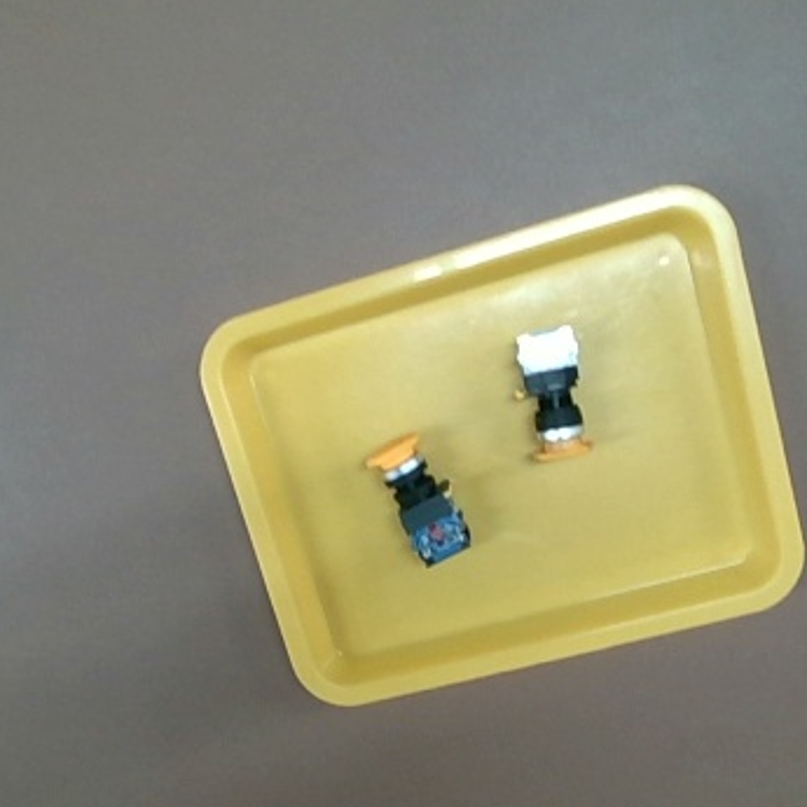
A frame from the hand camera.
Q1. Looking at this photo, what's the depth of the yellow tray? Use millimetres. Answer in a sentence.
A1. The depth of the yellow tray is 584mm.

Q2. width of the yellow tray? Use millimetres. Answer in a sentence.
A2. The span of the yellow tray from edge to edge is 330mm.

